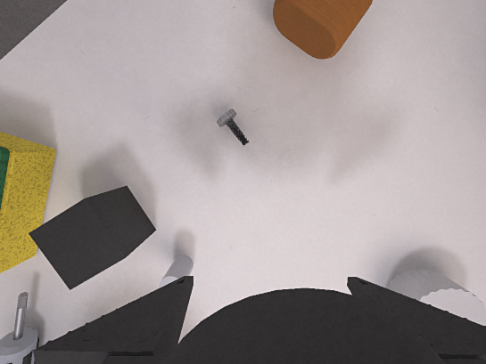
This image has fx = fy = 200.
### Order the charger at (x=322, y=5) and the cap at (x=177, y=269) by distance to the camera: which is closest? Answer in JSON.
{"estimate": "charger"}

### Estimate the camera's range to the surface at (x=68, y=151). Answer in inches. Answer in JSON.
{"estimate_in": 5.8}

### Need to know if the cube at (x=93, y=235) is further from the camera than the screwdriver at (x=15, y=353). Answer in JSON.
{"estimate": false}

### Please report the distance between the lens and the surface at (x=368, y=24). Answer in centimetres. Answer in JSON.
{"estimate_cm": 13.1}

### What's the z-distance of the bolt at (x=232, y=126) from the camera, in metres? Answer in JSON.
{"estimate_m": 0.135}

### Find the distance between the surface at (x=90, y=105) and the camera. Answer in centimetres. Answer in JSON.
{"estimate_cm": 14.3}

